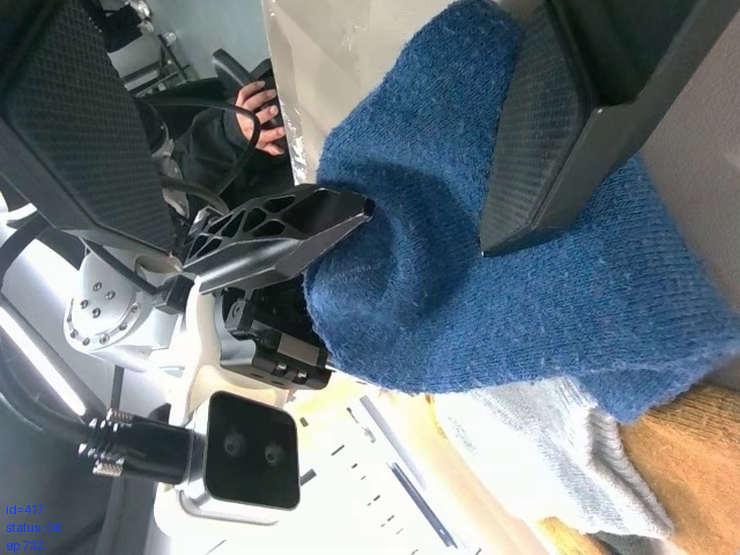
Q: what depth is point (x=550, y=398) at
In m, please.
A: 0.16 m
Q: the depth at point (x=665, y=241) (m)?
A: 0.08 m
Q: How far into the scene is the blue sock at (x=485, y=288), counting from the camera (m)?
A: 0.11 m
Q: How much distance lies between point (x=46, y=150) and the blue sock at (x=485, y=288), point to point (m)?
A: 0.09 m
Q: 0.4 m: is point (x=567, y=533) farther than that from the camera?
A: No
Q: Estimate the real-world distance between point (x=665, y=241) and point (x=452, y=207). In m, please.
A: 0.05 m
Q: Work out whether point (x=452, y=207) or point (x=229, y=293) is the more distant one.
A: Point (x=229, y=293)
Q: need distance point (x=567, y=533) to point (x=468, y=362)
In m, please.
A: 0.19 m
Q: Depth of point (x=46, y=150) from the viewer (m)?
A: 0.06 m
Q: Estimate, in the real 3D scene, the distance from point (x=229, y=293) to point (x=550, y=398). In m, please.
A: 0.12 m
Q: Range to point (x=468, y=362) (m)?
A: 0.11 m
